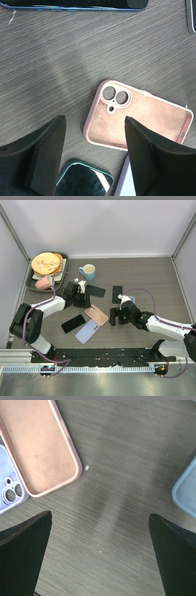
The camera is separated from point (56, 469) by 0.195 m.
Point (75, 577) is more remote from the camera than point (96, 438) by 0.037 m.
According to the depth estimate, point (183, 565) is 0.086 m from the camera.
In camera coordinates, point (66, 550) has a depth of 0.210 m.
